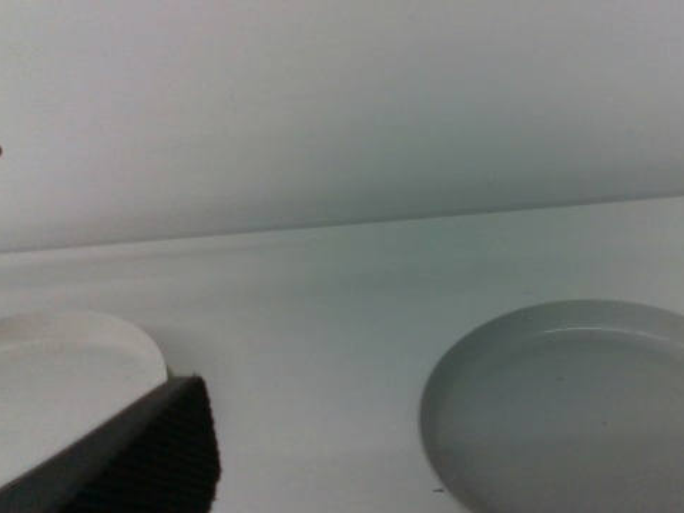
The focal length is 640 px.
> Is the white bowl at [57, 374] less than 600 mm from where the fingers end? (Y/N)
Y
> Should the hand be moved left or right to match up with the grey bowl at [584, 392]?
right
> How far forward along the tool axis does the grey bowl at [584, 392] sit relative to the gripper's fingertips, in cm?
22.6
